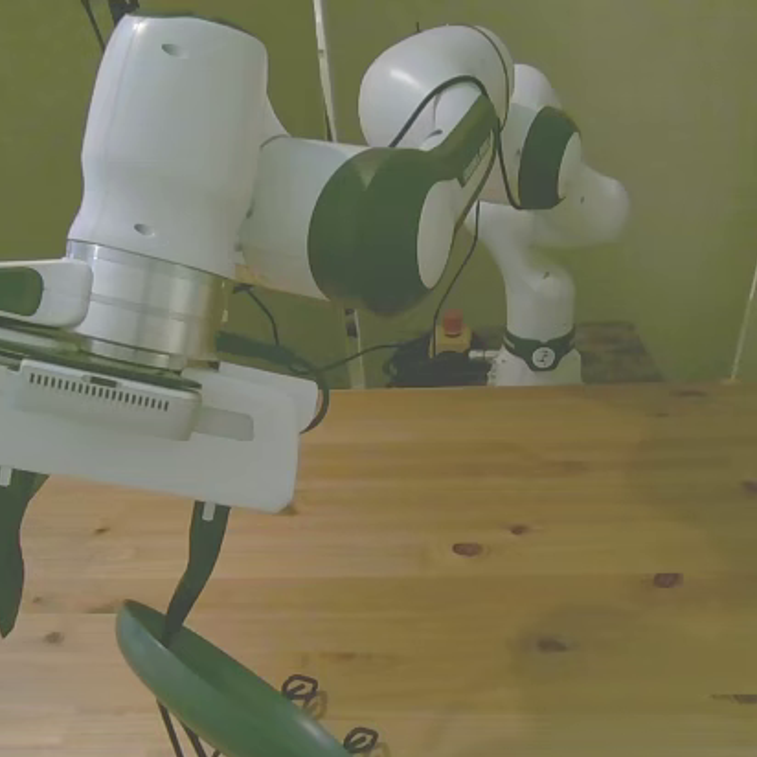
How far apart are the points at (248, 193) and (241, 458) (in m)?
0.145
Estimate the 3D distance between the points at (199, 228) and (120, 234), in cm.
3.8
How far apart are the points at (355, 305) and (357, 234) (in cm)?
5.1
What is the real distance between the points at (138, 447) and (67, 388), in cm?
4.8
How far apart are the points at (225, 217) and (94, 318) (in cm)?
8.5
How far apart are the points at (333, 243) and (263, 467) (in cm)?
13.2
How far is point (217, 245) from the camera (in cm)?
37.7
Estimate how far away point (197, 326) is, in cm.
37.5
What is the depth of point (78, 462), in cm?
38.4
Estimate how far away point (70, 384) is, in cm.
38.1
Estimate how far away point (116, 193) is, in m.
0.351
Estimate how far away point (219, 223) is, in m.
0.375
